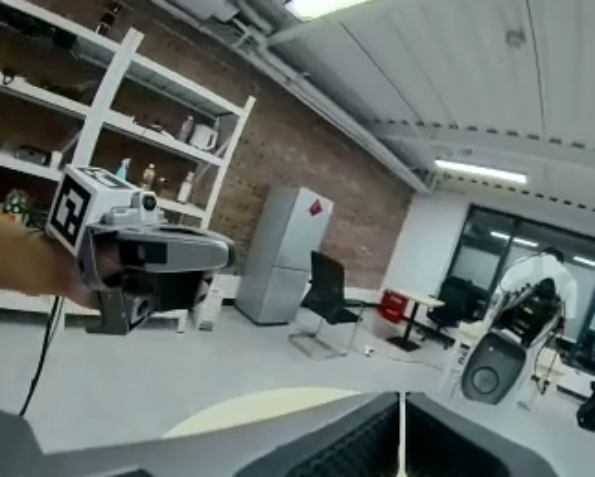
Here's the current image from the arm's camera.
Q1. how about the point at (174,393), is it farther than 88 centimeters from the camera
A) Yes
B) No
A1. A) Yes

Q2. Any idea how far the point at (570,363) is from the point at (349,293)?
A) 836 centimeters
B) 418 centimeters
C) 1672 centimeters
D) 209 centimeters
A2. B) 418 centimeters

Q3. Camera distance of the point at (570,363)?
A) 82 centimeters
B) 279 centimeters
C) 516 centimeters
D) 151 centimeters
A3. B) 279 centimeters

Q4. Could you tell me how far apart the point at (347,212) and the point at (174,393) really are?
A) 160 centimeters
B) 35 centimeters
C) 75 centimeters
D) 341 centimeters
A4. D) 341 centimeters

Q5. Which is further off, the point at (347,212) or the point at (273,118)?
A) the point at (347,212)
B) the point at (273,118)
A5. A) the point at (347,212)

